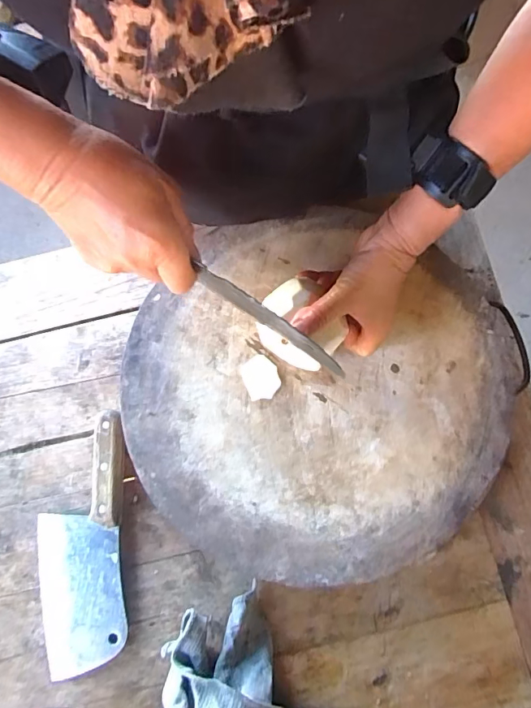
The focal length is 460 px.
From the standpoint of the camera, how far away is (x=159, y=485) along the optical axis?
1.317ft

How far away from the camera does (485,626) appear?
1.362ft

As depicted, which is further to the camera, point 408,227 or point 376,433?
point 376,433

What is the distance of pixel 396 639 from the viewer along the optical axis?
41.4cm

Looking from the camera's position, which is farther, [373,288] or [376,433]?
[376,433]

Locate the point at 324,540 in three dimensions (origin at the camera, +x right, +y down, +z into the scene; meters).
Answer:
(0.050, 0.159, 0.392)

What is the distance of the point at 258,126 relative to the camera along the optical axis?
0.297 metres

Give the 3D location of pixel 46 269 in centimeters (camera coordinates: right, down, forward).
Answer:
(-23.6, -9.2, 49.5)

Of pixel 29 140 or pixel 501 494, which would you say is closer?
pixel 29 140

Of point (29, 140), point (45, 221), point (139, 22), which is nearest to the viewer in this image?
point (139, 22)

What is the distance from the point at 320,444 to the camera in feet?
1.346

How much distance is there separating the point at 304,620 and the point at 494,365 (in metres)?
0.289

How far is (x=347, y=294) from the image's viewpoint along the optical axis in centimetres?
34.8

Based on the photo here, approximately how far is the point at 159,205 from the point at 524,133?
0.231 metres

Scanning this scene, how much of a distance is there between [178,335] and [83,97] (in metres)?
0.199

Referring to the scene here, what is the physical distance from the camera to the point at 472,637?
0.413 meters

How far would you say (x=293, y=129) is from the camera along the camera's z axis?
0.302 m

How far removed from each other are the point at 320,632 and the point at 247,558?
0.107 m

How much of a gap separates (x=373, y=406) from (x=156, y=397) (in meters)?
0.197

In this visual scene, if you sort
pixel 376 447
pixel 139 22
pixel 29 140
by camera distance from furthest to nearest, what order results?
pixel 376 447
pixel 29 140
pixel 139 22

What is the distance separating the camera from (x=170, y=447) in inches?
16.02

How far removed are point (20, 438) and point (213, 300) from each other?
0.238 m

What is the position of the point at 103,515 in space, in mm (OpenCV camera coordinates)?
(-148, 148, 420)
